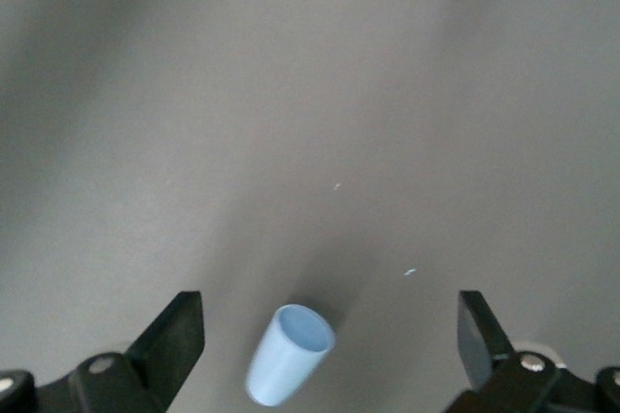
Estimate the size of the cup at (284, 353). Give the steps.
Real size ≈ 12.5 cm
Edge pixels: (250, 396), (317, 314)
Apparent size = sqrt((317 - 250)^2 + (396 - 314)^2) = 106 px
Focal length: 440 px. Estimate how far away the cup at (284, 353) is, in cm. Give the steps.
Distance = focal length * real size / apparent size = 440 * 12.5 / 106 = 51.9 cm
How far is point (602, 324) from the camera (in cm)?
60.6
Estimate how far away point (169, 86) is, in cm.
50.7
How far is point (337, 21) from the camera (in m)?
0.508
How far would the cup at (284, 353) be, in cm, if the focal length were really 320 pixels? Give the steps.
Distance = focal length * real size / apparent size = 320 * 12.5 / 106 = 37.7 cm
